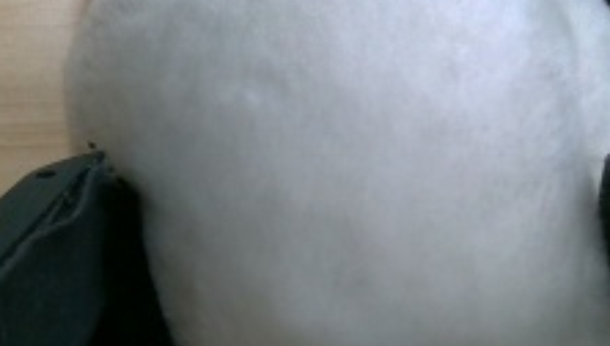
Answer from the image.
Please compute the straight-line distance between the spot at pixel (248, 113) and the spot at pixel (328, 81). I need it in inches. 0.4
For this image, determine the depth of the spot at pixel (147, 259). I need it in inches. 3.6
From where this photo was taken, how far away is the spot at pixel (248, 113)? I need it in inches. 3.1
